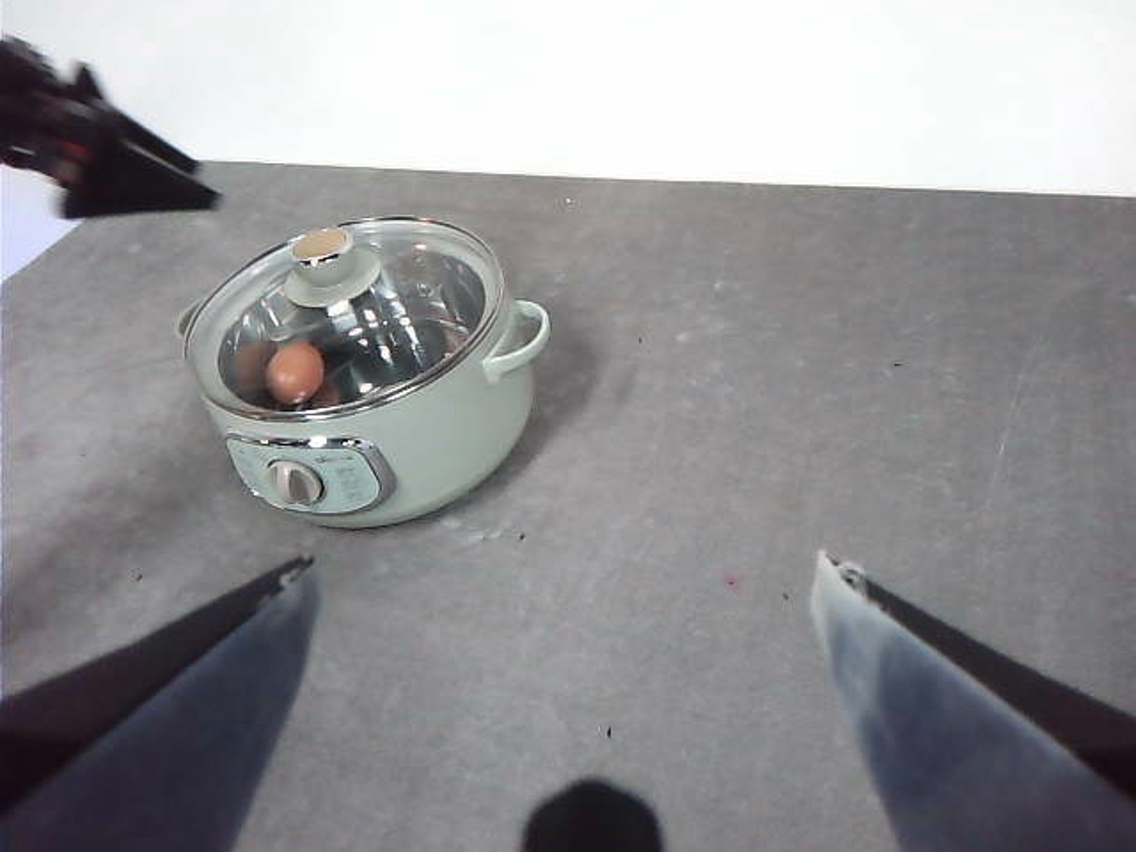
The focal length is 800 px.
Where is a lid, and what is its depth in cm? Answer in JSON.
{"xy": [384, 293], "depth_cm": 66.1}
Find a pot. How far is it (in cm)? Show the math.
Pixel: (398, 453)
Endpoints: (224, 438), (524, 300)
Apparent span = √((524 − 224)² + (438 − 300)²) = 330 px
Physical span ≈ 23.3 cm
Depth = focal length × physical span ÷ apparent span = 800 × 23.3 ÷ 330 = 56.5 cm
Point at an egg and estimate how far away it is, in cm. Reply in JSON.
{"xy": [293, 370], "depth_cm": 63.6}
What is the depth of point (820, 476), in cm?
59.8
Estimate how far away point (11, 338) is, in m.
0.86
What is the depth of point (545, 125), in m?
0.92
